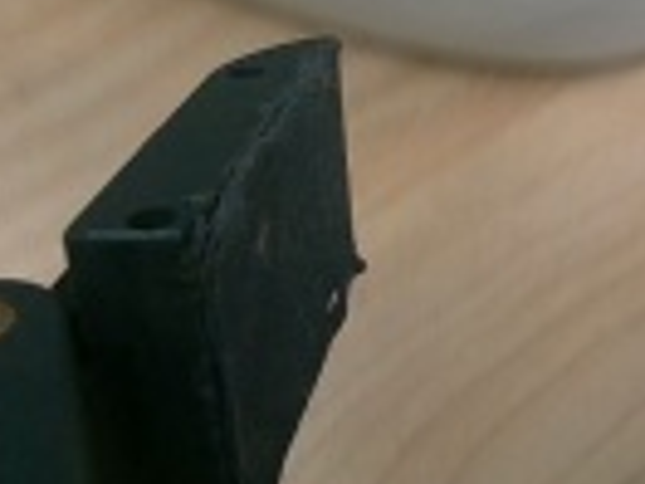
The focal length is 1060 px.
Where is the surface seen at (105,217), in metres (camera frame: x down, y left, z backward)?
(-0.002, 0.015, -0.082)

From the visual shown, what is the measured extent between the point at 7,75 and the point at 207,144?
115mm

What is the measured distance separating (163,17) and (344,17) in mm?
35

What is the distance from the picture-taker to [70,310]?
0.273ft

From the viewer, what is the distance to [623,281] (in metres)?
0.160

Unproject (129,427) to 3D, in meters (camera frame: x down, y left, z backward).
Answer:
(0.013, 0.013, -0.085)

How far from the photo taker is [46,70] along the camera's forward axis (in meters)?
0.195

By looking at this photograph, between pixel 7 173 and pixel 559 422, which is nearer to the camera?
pixel 559 422

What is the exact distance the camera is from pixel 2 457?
69 millimetres

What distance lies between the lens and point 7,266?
178 millimetres

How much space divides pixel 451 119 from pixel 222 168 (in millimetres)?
98

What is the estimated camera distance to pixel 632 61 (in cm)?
17.8

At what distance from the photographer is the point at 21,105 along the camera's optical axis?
0.631 feet

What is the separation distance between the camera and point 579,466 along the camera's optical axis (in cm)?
14.8

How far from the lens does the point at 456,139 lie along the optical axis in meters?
0.176

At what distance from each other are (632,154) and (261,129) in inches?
3.77

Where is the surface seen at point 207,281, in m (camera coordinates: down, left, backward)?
(0.003, 0.007, -0.079)

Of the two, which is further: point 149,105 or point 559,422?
point 149,105

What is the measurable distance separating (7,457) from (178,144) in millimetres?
31

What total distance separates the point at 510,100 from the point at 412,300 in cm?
4.0
